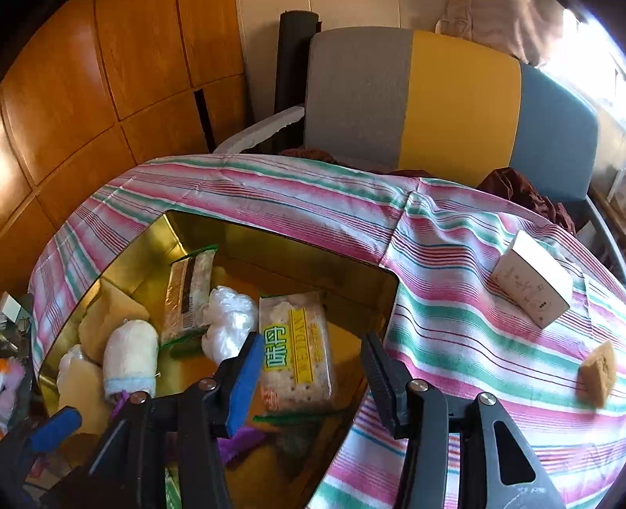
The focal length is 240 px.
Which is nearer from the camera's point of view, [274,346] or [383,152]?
[274,346]

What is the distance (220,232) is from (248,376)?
0.603 ft

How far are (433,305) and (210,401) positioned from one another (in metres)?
0.198

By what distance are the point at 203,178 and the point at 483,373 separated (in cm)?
50.6

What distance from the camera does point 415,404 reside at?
6.3 cm

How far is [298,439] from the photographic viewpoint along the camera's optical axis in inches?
5.23

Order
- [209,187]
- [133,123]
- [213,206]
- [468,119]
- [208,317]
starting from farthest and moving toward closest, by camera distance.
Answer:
[133,123]
[468,119]
[209,187]
[213,206]
[208,317]

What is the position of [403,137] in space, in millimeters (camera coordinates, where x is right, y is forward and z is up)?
(300, 707, 397)

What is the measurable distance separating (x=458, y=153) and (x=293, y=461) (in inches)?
33.56

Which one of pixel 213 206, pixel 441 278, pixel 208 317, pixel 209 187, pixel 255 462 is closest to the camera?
pixel 255 462

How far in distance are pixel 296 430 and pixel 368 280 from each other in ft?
0.405

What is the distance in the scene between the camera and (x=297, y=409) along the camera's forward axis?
127mm

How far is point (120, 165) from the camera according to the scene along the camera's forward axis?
25.68 inches

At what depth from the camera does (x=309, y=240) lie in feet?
0.853

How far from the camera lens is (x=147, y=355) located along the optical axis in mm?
154

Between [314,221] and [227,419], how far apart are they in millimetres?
239

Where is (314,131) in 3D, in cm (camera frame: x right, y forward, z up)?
(0.7, 85.2, 47.6)

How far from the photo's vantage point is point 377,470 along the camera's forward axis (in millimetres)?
110

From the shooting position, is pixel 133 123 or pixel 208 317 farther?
pixel 133 123

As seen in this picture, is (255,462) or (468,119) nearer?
(255,462)

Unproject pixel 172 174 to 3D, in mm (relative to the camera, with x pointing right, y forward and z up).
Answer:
(-318, 464, 189)

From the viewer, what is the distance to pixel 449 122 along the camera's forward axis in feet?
1.961

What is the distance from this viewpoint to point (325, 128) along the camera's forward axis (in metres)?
0.828
